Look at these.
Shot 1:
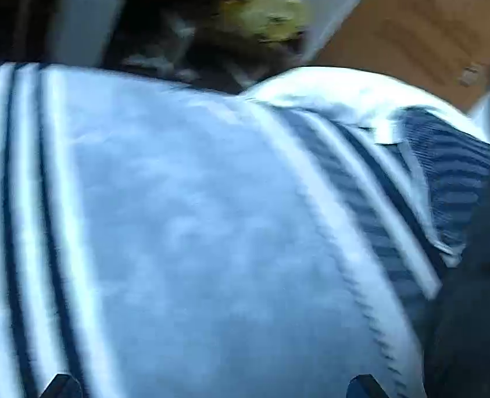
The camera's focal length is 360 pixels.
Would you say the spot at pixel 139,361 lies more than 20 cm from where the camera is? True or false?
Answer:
False
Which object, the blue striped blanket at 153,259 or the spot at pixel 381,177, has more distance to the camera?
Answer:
The spot at pixel 381,177
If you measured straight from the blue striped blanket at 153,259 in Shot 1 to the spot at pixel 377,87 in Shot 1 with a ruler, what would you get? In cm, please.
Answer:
68.2 cm
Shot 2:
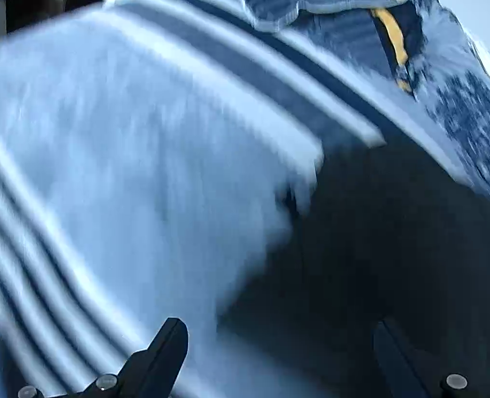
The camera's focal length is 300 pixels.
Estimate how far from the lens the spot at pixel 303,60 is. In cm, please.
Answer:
55.7 cm
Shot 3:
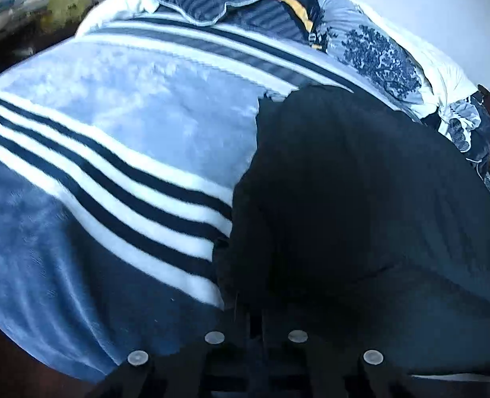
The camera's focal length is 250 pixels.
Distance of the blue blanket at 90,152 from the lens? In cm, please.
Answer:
18.5 cm
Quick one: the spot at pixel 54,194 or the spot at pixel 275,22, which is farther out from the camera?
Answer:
The spot at pixel 275,22
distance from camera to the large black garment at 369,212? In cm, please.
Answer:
17.9 cm
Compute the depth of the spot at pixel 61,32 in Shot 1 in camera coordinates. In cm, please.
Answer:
88.9 cm
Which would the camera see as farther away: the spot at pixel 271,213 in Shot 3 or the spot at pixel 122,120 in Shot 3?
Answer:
The spot at pixel 122,120 in Shot 3
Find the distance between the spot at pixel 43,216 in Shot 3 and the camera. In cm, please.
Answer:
13.1 cm
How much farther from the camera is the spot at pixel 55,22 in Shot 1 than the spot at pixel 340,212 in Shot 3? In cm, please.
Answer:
69.7 cm
